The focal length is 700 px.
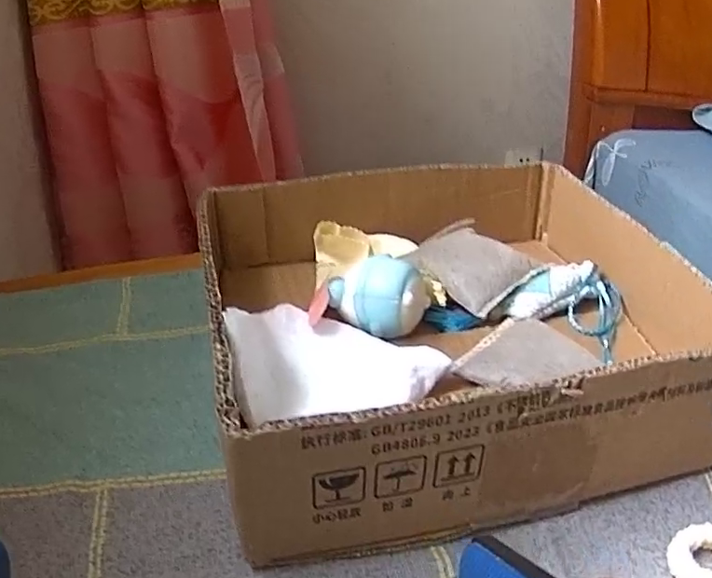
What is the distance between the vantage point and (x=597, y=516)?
0.302 m

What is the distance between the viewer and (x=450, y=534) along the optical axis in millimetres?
286

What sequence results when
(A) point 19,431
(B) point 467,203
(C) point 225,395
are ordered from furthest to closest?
(B) point 467,203
(A) point 19,431
(C) point 225,395

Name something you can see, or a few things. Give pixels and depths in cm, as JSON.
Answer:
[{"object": "cardboard box", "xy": [485, 460], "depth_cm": 26.8}]

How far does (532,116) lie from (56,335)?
1.209m

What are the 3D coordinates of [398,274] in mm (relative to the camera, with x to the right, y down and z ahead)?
(23, -8, 374)

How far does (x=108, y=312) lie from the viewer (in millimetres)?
444

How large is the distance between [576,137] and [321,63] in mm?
506

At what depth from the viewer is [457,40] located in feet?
4.248

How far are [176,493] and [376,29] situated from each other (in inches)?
43.82

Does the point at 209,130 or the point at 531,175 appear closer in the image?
the point at 531,175

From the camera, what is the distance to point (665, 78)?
1210 mm

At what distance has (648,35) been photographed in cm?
117.1

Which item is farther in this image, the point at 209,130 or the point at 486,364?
the point at 209,130

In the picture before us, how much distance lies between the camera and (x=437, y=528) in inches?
11.17

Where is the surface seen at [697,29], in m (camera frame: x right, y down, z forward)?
(0.686, -0.520, 1.186)

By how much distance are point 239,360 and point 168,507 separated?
7.6 cm

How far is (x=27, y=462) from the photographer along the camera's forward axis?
32.0cm
